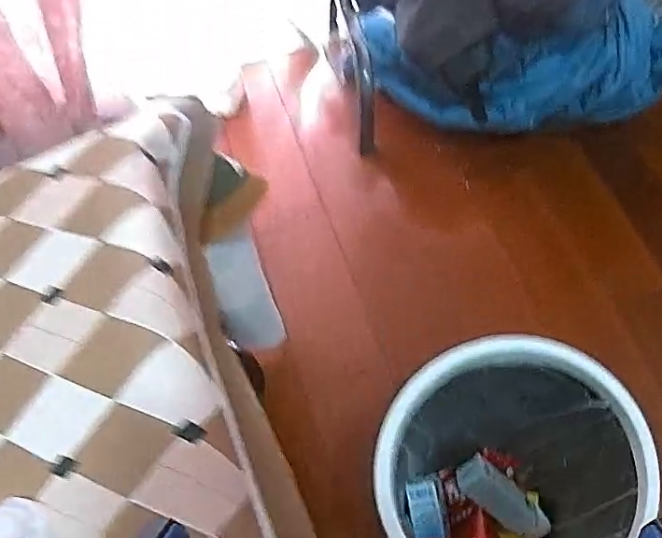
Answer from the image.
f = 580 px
If I'm looking through this camera, how far away is the spot at x=180, y=377? Answer: 32.5 cm
The spot at x=273, y=101 — depth? Answer: 111.7 cm
How much distance separates the camera from the spot at x=531, y=332? Answer: 80.1 cm
In this photo, does the spot at x=55, y=296 lie less than 90 cm from the point the shot was taken from? (Y/N) Answer: Y
Can you tell me which is farther away, the spot at x=126, y=403 or the spot at x=49, y=1? Answer: the spot at x=49, y=1
Checking: how far is the spot at x=164, y=283 from my camera right now? Answer: 36.8 cm
